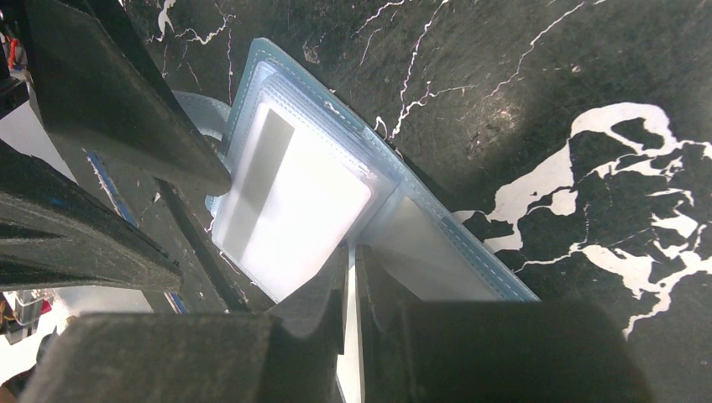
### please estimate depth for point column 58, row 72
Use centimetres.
about 13 cm

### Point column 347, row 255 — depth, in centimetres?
about 13 cm

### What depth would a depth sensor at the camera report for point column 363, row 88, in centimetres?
about 13 cm

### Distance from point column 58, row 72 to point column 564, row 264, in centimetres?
about 18 cm

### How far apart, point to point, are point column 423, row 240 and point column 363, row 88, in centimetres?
about 6 cm

